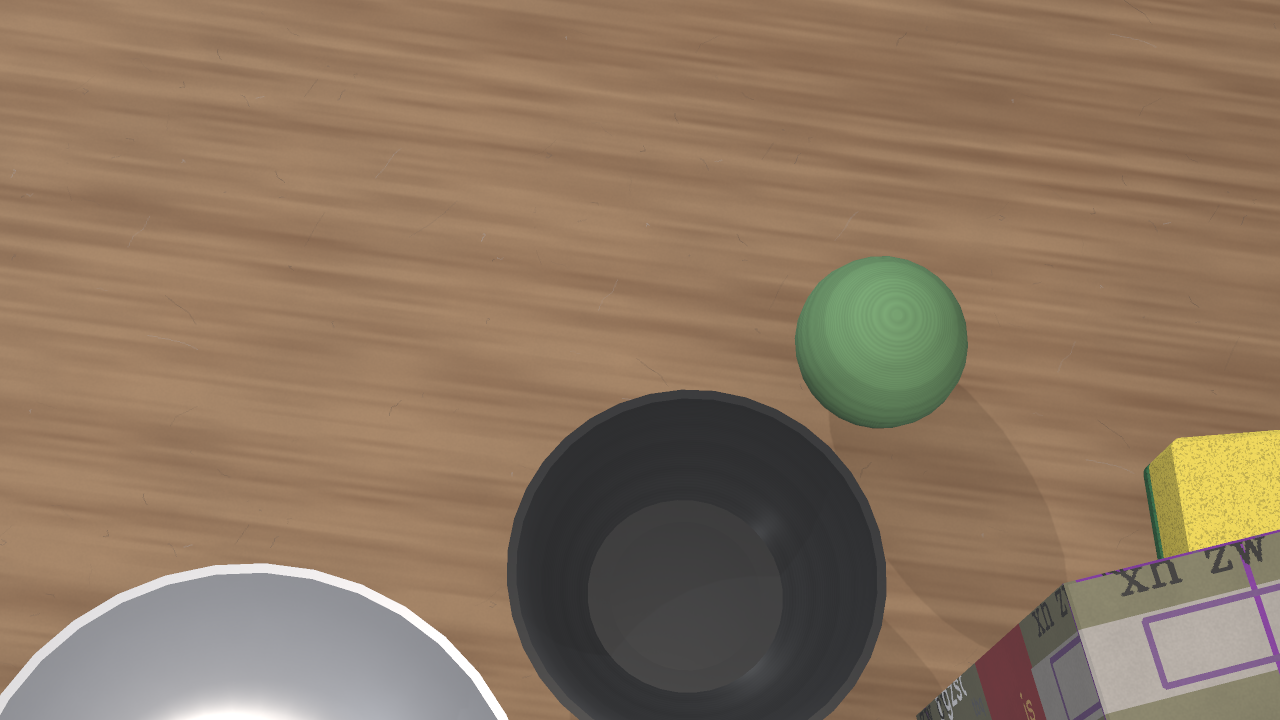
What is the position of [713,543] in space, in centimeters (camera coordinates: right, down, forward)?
(2.4, 6.0, 91.7)

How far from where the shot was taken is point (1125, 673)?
721mm

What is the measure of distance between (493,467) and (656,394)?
0.210 ft

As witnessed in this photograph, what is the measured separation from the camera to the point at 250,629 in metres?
0.876

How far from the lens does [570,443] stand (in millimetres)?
888

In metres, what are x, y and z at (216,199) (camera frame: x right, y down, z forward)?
(-0.143, -0.054, 0.939)

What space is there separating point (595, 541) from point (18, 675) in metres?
0.189

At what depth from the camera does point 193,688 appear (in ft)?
2.884

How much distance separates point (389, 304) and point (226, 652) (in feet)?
0.435

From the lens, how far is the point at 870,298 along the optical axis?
89.4 centimetres

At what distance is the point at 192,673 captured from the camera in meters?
0.877

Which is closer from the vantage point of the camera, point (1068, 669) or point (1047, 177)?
point (1068, 669)

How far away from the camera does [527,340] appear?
93.5cm

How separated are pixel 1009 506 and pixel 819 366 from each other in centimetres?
8.8

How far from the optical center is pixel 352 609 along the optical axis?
869 mm

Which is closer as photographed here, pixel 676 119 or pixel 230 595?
pixel 230 595

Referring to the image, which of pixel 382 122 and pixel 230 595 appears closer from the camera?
pixel 230 595
